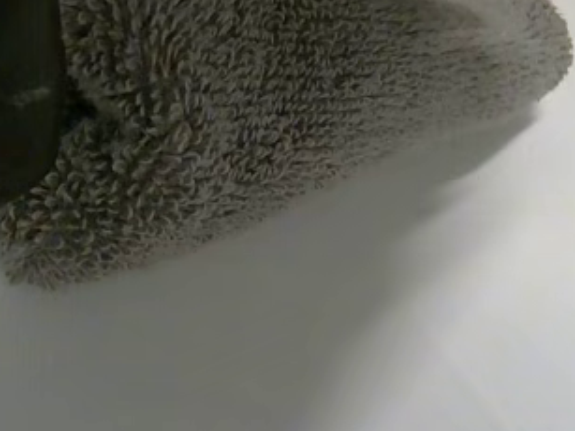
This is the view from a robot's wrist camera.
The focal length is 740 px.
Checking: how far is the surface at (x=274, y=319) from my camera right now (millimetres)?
Around 151 millimetres.
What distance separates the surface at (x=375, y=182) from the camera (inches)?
It's about 7.5 inches away.
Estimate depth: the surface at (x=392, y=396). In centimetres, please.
That's 15.4 centimetres.
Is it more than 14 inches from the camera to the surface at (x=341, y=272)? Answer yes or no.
no
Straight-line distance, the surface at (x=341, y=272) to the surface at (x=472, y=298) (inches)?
Around 1.5 inches, point to point.
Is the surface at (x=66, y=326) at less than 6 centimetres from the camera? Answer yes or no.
no
